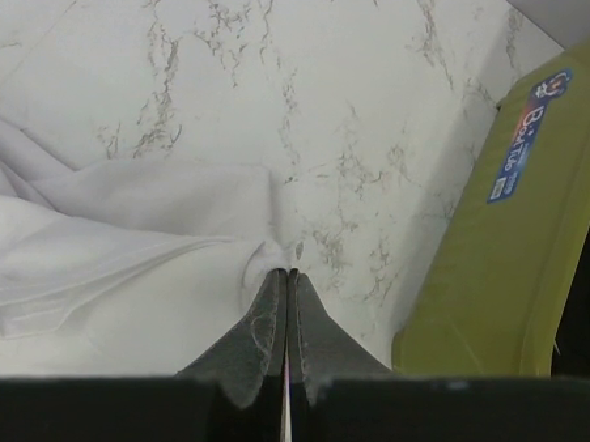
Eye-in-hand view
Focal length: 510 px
- Tell me which of the surface at (250, 69) and the surface at (238, 336) sits nearer to the lens. Use a full sentence.
- When the surface at (250, 69) and the surface at (238, 336) are compared by distance to the camera, the closer is the surface at (238, 336).
- Looking at this photo, what's the depth of the surface at (455, 128)? Use a full sentence.
- The surface at (455, 128) is at a depth of 0.466 m.
- Taking 0.3 m as the threshold, is the surface at (520, 64) beyond it from the camera?
- Yep
- Estimate the camera's range to the surface at (5, 127). Use a full sentence.
- The surface at (5, 127) sits 0.334 m from the camera.
- What's the depth to the surface at (393, 272)? Use a full sentence.
- In this image, the depth of the surface at (393, 272) is roughly 0.418 m.
- Depth to the surface at (304, 84), please. Use a full sentence.
- The surface at (304, 84) has a depth from the camera of 0.422 m.
- How far from the surface at (455, 128) is the surface at (520, 64)? Use a full sentence.
- Between the surface at (520, 64) and the surface at (455, 128), the distance is 0.114 m.
